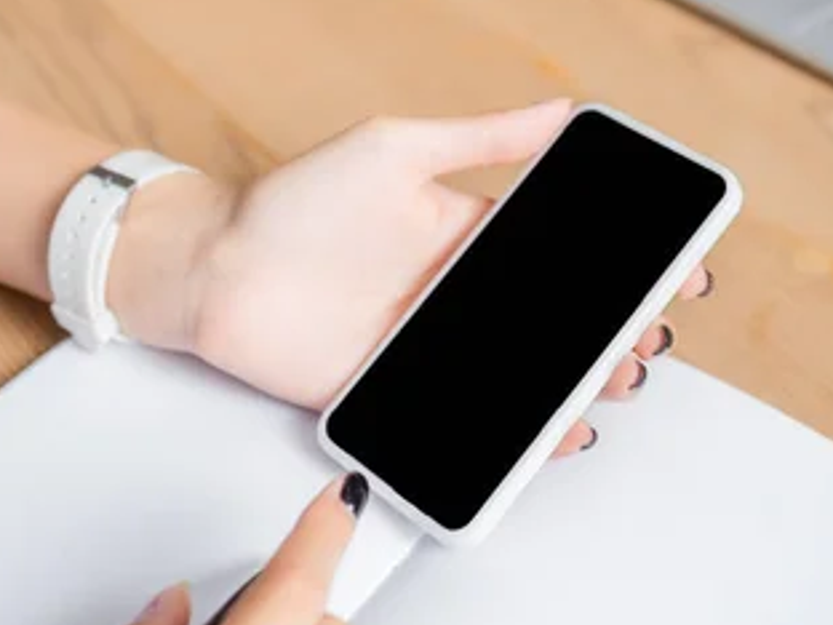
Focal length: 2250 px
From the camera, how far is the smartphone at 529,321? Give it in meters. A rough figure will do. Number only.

0.65

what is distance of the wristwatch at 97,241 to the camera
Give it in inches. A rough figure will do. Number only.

27

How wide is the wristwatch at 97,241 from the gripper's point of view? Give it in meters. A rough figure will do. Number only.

0.02

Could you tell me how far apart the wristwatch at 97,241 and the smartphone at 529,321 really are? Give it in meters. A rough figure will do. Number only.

0.14

